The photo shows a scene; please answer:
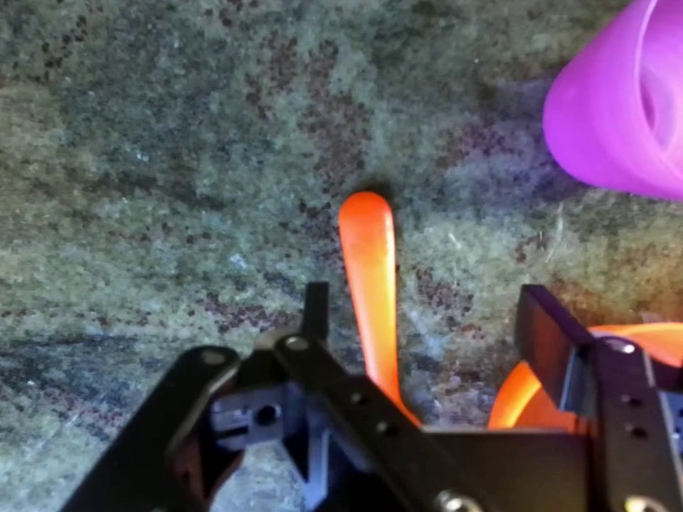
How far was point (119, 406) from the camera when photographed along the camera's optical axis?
0.228 meters

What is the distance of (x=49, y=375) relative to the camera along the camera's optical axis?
0.225 meters

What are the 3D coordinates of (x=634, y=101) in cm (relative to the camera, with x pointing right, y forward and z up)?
(7.6, 13.9, 4.0)

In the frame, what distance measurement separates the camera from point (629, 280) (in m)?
0.230

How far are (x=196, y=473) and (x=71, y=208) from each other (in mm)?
167

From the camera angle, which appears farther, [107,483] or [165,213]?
[165,213]

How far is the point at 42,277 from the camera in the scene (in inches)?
8.70

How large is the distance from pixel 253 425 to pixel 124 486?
0.039m

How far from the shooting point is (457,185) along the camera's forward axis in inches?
8.81

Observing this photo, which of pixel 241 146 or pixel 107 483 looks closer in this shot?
pixel 107 483

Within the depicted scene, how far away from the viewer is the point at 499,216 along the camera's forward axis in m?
0.226

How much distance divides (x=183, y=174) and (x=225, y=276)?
47 mm

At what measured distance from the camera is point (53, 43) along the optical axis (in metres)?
0.212

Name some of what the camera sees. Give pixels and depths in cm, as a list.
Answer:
- counter [166,178]: 21.9 cm
- knife [373,284]: 22.0 cm

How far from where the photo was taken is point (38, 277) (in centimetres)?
22.1

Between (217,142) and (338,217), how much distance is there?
0.196 ft

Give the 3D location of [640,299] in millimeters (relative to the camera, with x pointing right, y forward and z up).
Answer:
(130, 231, -19)

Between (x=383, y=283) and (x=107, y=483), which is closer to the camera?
(x=107, y=483)
